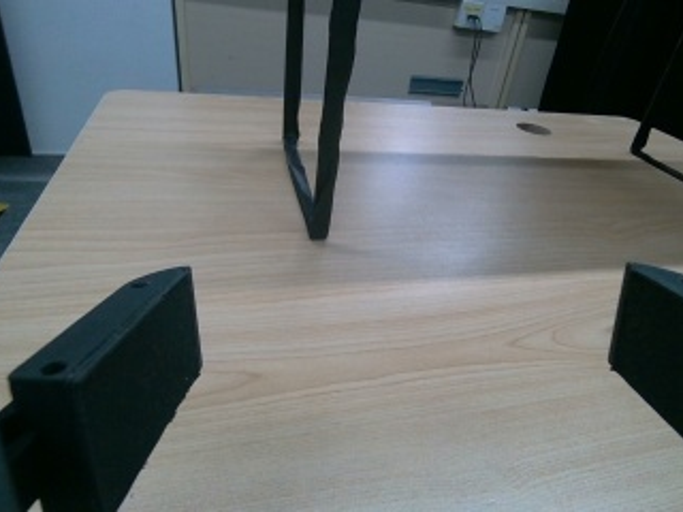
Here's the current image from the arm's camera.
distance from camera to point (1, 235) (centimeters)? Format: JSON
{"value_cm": 128.6}
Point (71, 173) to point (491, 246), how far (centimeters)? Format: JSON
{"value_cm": 29.7}
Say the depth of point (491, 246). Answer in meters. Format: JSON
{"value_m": 0.311}
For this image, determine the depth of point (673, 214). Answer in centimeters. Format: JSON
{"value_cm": 39.7}
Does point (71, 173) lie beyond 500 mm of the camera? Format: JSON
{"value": false}
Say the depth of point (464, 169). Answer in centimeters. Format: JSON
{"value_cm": 42.9}
